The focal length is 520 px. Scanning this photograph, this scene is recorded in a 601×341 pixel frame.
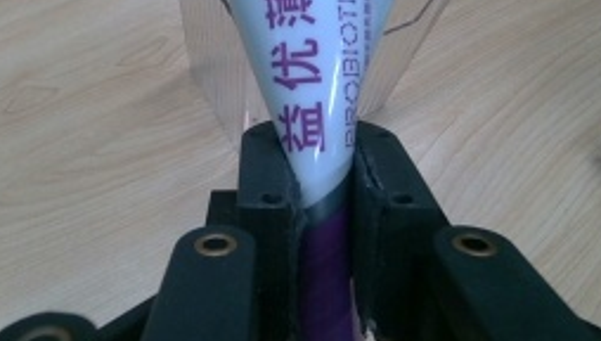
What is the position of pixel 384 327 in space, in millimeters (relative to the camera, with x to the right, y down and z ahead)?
(13, 25, 86)

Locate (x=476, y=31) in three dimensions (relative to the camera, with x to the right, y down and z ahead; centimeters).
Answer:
(12.2, -9.6, 35.9)

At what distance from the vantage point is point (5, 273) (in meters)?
0.241

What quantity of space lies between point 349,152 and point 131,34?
0.875 feet

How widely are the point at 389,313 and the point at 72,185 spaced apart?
0.743 feet

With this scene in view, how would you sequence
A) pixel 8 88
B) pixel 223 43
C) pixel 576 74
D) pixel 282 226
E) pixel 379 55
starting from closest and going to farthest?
pixel 282 226 → pixel 223 43 → pixel 379 55 → pixel 8 88 → pixel 576 74

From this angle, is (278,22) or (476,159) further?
(476,159)

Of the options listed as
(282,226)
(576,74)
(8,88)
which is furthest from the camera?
(576,74)

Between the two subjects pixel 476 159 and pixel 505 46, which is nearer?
pixel 476 159

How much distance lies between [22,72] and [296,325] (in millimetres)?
273

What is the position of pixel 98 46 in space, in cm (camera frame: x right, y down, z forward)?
(-12.7, -7.8, 30.9)

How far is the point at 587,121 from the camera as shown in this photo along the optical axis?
1.108 ft

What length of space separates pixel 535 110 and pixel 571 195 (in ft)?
0.193

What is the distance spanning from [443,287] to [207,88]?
238 millimetres

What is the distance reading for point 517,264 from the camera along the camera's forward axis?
7.0cm

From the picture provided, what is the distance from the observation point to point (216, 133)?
0.963 ft

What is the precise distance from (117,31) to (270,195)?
0.276m

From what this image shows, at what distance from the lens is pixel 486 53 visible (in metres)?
0.351

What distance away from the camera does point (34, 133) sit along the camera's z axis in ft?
0.904

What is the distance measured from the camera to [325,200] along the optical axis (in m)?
0.092

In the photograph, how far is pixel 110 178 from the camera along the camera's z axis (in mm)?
271

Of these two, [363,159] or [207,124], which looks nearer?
[363,159]

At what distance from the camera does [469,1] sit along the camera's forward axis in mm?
373
